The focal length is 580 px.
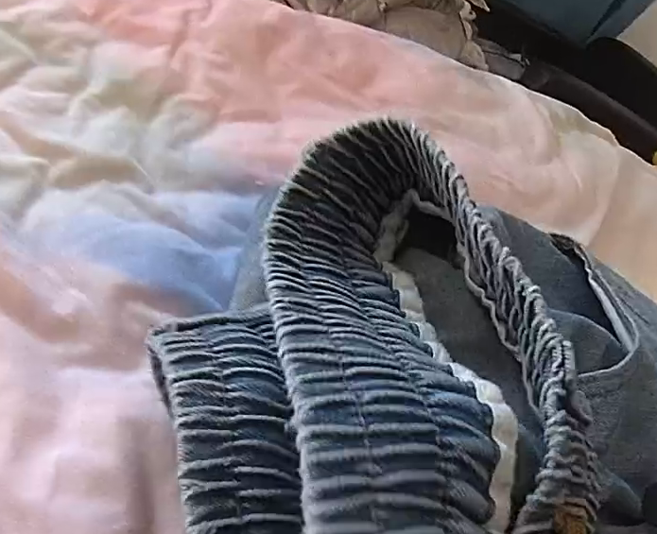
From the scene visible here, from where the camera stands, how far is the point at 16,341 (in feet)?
0.63

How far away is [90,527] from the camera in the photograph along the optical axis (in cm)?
15.1

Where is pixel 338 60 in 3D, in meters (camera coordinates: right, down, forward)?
(0.004, -0.176, 0.473)

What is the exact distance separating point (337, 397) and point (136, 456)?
0.09 m

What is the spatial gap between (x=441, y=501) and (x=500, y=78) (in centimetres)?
61.5

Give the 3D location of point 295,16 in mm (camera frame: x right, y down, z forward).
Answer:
(-36, -227, 488)

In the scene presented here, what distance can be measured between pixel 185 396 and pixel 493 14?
5.608 ft

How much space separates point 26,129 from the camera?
0.904 ft

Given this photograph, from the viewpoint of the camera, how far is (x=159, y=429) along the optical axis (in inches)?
7.37

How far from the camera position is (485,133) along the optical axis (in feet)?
1.64

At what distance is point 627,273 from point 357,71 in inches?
11.97

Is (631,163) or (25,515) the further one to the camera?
(631,163)

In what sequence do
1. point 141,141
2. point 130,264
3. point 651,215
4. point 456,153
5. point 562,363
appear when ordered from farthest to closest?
point 651,215 → point 456,153 → point 141,141 → point 130,264 → point 562,363

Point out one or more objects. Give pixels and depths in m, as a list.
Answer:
- bunched elastic waistband [364, 442]: 0.111 m

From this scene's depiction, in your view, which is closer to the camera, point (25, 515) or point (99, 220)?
point (25, 515)

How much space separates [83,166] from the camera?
0.905ft

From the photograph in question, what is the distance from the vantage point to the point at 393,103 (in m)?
0.47

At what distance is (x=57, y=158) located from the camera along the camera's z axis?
0.890 ft
